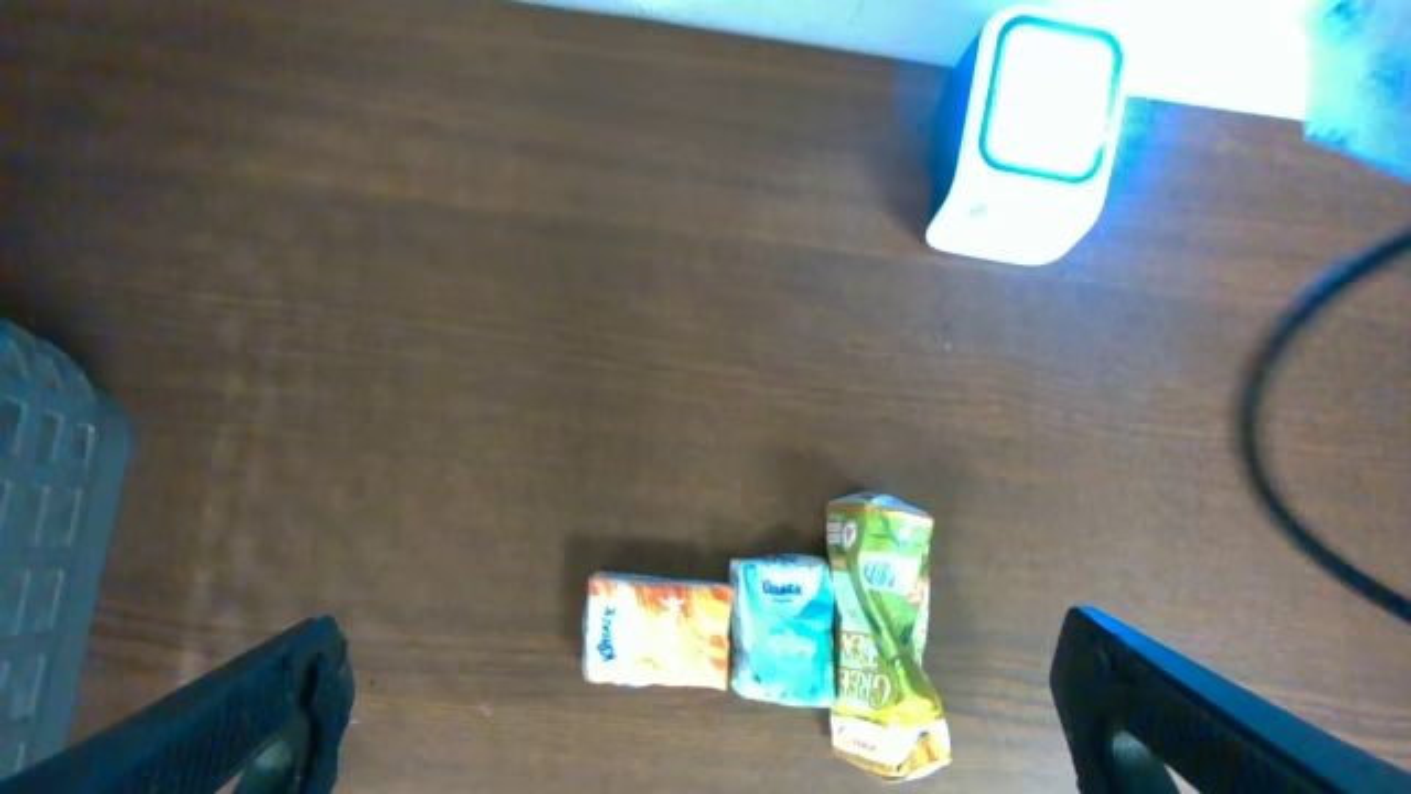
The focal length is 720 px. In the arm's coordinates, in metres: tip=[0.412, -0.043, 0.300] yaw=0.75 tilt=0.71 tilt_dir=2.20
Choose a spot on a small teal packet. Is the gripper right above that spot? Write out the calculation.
Small teal packet: pixel (781, 620)
Spot straight below the gripper: (651, 600)
Error right in the picture ≈ 0.067 m
Error up in the picture ≈ -0.009 m
Picture right, in the arm's axes = (cos(yaw), sin(yaw)) = (cos(0.75), sin(0.75)) = (0.732, 0.682)
Picture up, in the arm's axes = (-sin(yaw), cos(yaw)) = (-0.682, 0.732)
Move = error right · picture right + error up · picture up = 0.067 · (0.732, 0.682) + (-0.009) · (-0.682, 0.732) = (0.055, 0.039) m
New position = tip + move = (0.412, -0.043) + (0.055, 0.039) = (0.467, -0.004) m
Length of the move = √(0.055² + 0.039²) = 0.067 m
Lined up (within 0.02 m)? 0.067 ≥ 0.02, so no
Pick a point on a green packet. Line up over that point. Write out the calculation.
Green packet: pixel (889, 717)
Spot straight below the gripper: (651, 600)
Error right in the picture ≈ 0.117 m
Error up in the picture ≈ -0.054 m
Picture right, in the arm's axes = (cos(yaw), sin(yaw)) = (cos(0.75), sin(0.75)) = (0.732, 0.682)
Picture up, in the arm's axes = (-sin(yaw), cos(yaw)) = (-0.682, 0.732)
Move = error right · picture right + error up · picture up = 0.117 · (0.732, 0.682) + (-0.054) · (-0.682, 0.732) = (0.122, 0.040) m
New position = tip + move = (0.412, -0.043) + (0.122, 0.040) = (0.534, -0.003) m
Length of the move = √(0.122² + 0.040²) = 0.128 m
Lined up already (within 0.02 m)? 0.128 ≥ 0.02, so no
